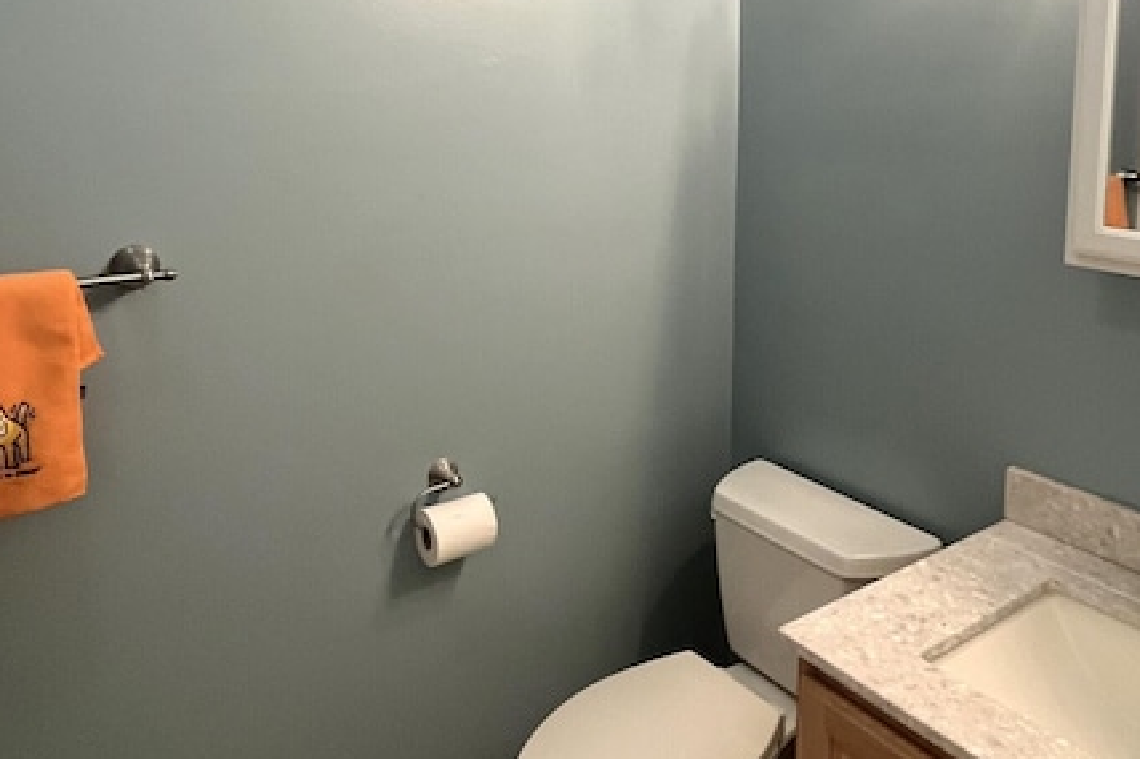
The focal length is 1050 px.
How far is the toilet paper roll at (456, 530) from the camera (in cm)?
172.8
